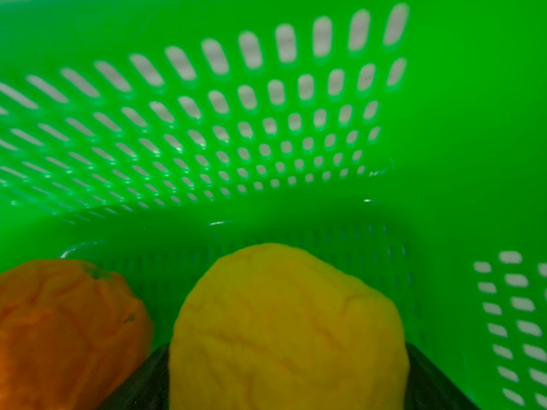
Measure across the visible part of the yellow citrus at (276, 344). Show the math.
Real size ≈ 6.6 cm
Endpoints: (170, 344), (405, 344)
Apparent size = 405 − 170 = 235 px
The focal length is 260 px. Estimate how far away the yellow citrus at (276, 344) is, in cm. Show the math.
Depth = focal length × real size ÷ apparent size = 260 × 6.6 ÷ 235 = 7.3 cm
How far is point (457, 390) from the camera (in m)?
0.071
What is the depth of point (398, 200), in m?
0.113
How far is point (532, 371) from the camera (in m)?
0.087
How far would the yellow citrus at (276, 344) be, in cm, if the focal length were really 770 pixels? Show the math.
Depth = focal length × real size ÷ apparent size = 770 × 6.6 ÷ 235 = 21.6 cm
